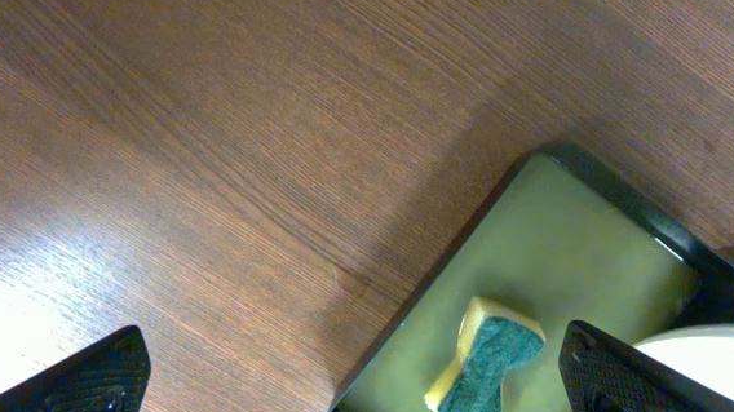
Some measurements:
The actual distance between the surface at (102, 360) and the surface at (319, 308) is close to 25 cm.
Measured from the camera, the surface at (534, 327) is 31 cm away.
When the surface at (102, 360) and the surface at (182, 372) are compared by distance to the camera, the closer is the surface at (102, 360).
The surface at (235, 314) and the surface at (198, 47) sit about 20 cm from each other.
The z-distance from the camera to the surface at (411, 372) is 33 cm.
From where the picture was taken, the surface at (319, 308) is about 33 cm away.
